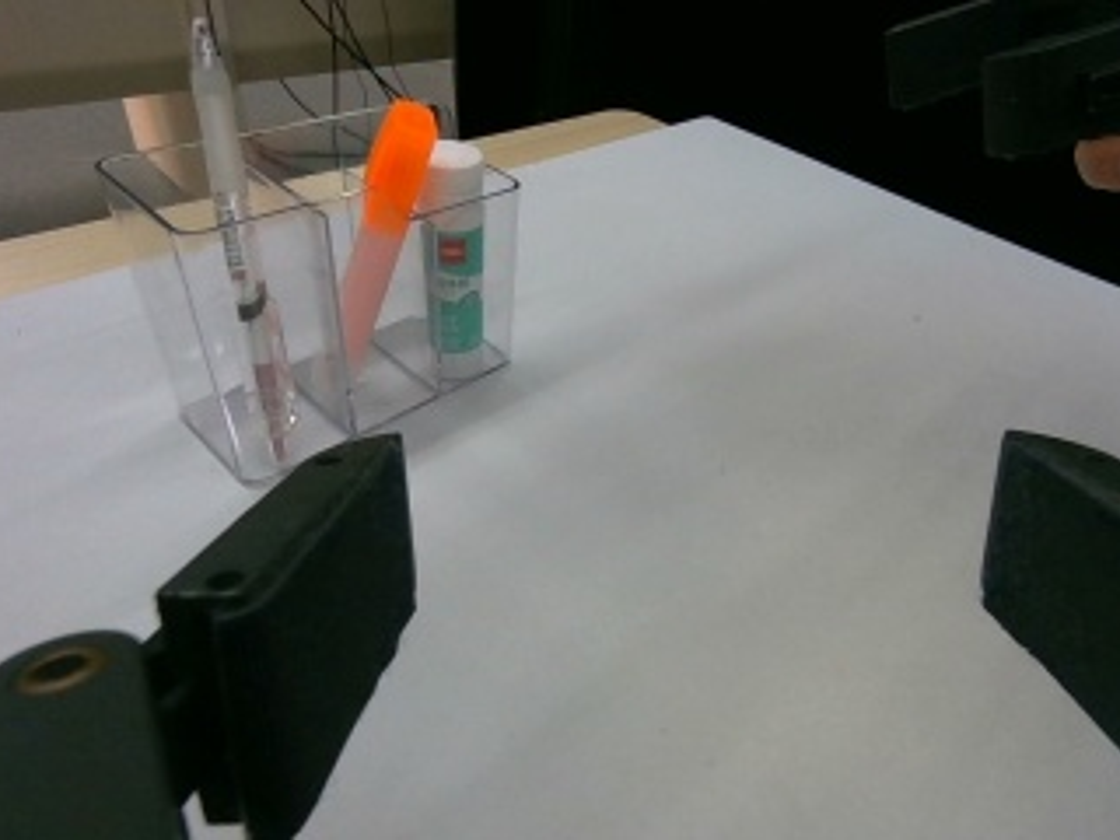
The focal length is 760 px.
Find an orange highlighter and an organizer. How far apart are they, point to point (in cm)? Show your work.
Orange highlighter: pixel (397, 173), depth ≈ 25.9 cm
Organizer: pixel (278, 400), depth ≈ 26.1 cm
Offset across the image ≈ 8.8 cm
Depth offset = 26.1 − 25.9 = 0.2 cm
Distance = √(offset across the image² + depth offset²) = √(8.8² + 0.2²) = 8.8 cm
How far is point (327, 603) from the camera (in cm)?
7.6
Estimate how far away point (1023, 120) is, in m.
0.18
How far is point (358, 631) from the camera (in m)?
0.08
